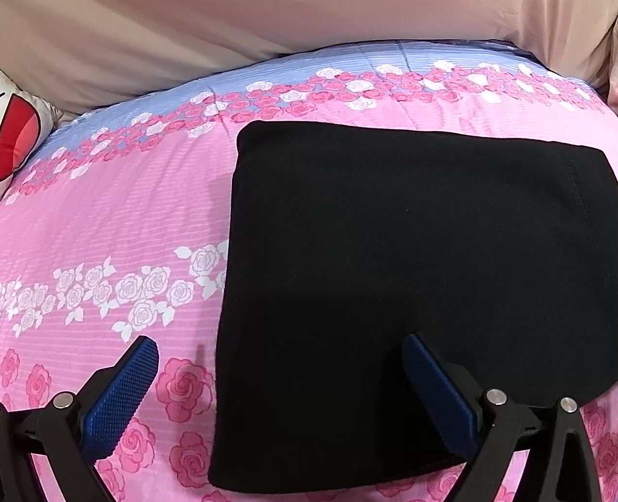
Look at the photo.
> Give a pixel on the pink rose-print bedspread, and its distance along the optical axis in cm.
(110, 222), 24.0 cm
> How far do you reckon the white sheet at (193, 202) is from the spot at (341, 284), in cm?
No white sheet in this image.
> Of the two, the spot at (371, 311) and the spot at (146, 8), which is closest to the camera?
The spot at (371, 311).
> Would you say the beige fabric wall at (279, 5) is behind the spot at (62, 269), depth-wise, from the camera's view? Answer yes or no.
Yes.
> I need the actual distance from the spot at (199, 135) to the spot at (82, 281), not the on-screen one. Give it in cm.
20.9 cm.
